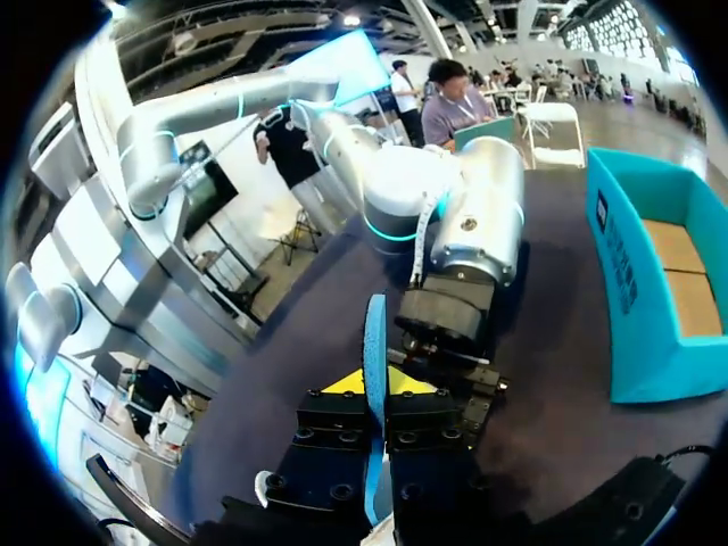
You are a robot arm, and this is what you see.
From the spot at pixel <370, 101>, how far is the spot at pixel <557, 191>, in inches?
Just about 182.4 in.
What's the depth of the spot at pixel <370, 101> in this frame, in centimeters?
That's 368.9 cm.
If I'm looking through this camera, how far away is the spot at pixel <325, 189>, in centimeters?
It's about 196.1 cm away.
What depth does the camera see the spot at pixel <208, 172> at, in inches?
75.5 in.
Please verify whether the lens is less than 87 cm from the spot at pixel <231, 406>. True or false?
True.
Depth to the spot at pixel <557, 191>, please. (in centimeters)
It's roughly 41.5 cm from the lens.
